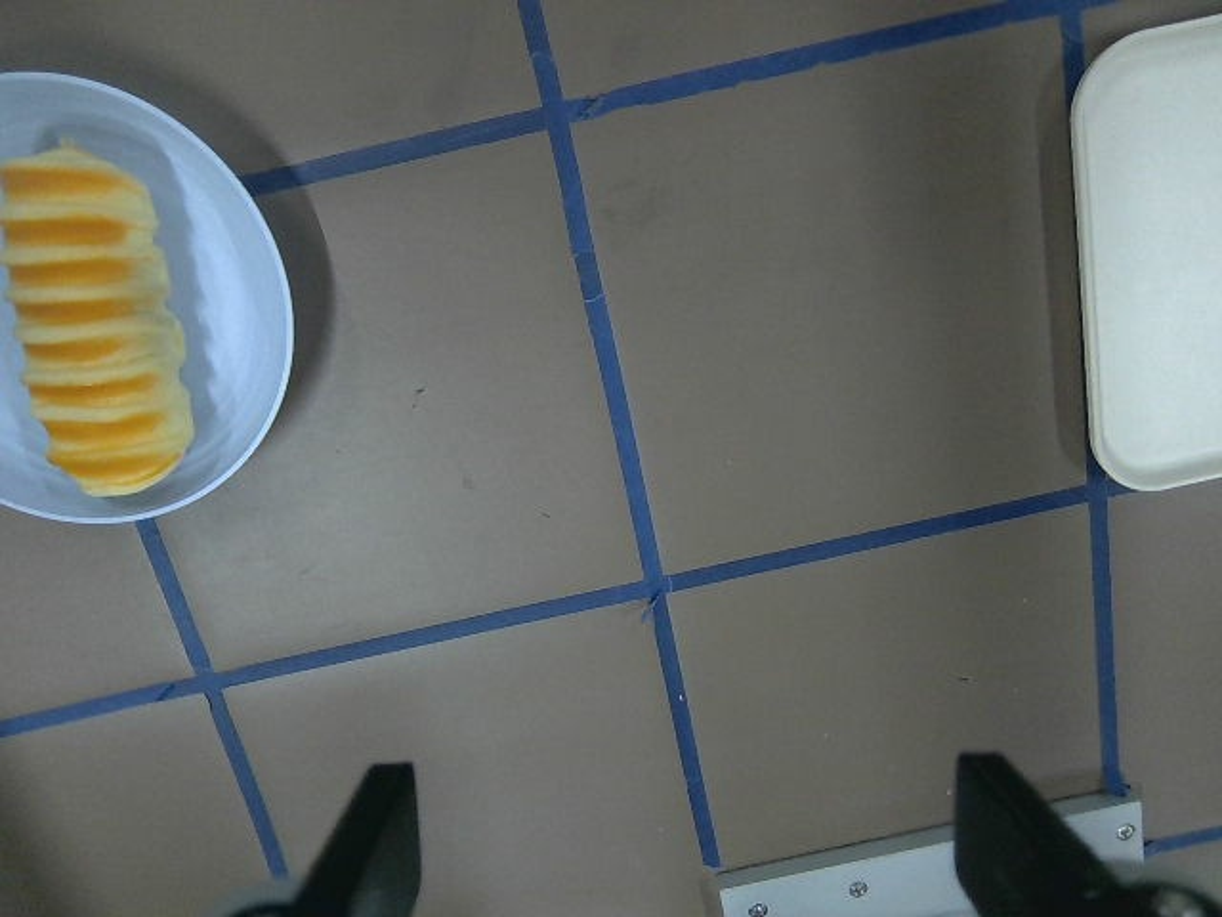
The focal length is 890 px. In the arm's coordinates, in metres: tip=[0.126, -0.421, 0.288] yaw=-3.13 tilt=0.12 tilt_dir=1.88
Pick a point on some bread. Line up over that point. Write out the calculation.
Bread: at (100, 333)
Spot straight below the gripper: (618, 443)
Offset right in the picture ≈ -0.221 m
Offset up in the picture ≈ 0.065 m
Picture right, in the arm's axes = (cos(yaw), sin(yaw)) = (cos(-3.13), sin(-3.13)) = (-1.000, -0.012)
Picture up, in the arm's axes = (-sin(yaw), cos(yaw)) = (0.012, -1.000)
Move = offset right · picture right + offset up · picture up = -0.221 · (-1.000, -0.012) + 0.065 · (0.012, -1.000) = (0.222, -0.062) m
Goal = tip + move = (0.126, -0.421) + (0.222, -0.062) = (0.348, -0.483) m
Length of the move = √(0.222² + (-0.062)²) = 0.230 m
Already lined up (within 0.02 m)? 0.230 ≥ 0.02, so no
